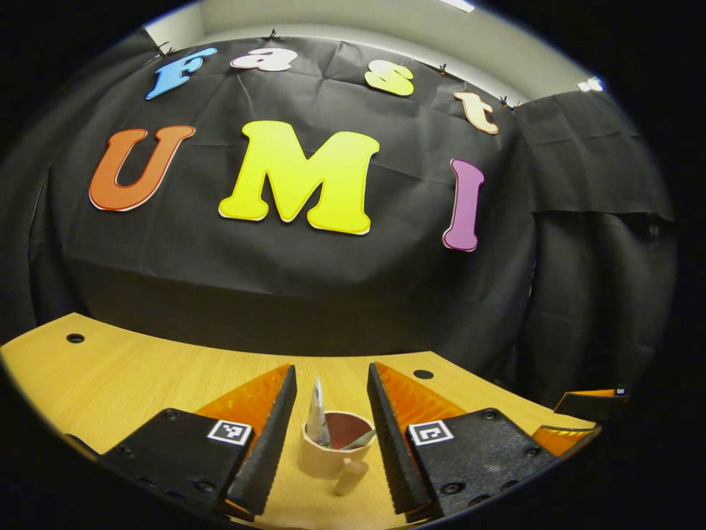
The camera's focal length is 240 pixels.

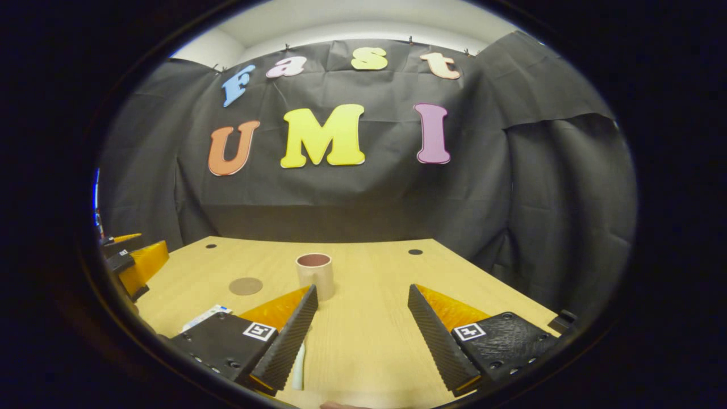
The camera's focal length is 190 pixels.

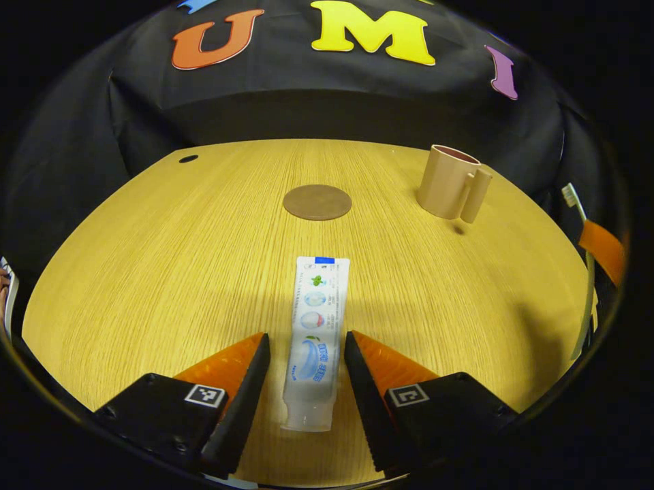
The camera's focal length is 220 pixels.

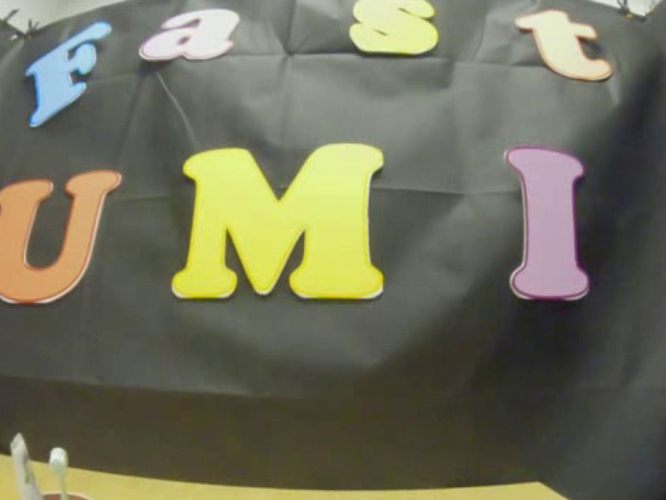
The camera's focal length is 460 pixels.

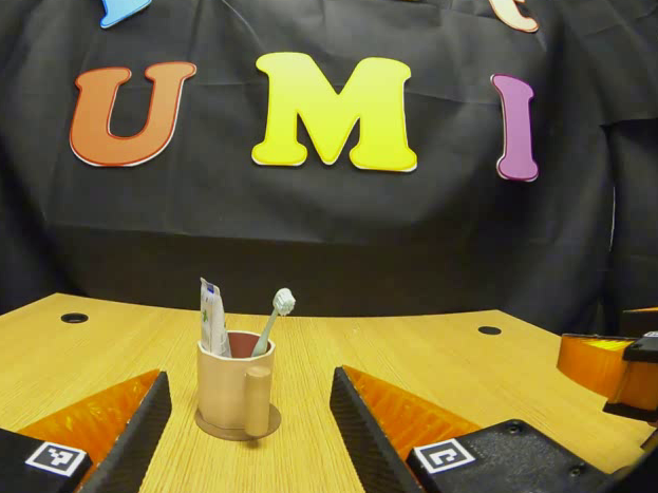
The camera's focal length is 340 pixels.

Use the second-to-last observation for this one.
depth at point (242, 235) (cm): 70.0
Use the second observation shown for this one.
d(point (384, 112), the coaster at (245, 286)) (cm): 87.4
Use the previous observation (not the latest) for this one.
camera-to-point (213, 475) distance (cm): 59.6
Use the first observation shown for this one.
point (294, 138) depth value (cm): 47.8
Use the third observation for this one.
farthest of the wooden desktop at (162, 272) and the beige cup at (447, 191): beige cup
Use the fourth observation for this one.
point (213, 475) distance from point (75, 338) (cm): 34.6
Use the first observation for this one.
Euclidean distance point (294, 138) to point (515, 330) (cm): 94.3
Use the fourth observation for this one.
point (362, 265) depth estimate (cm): 67.4
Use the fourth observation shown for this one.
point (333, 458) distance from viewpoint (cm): 59.8
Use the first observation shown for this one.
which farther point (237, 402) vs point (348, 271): point (348, 271)
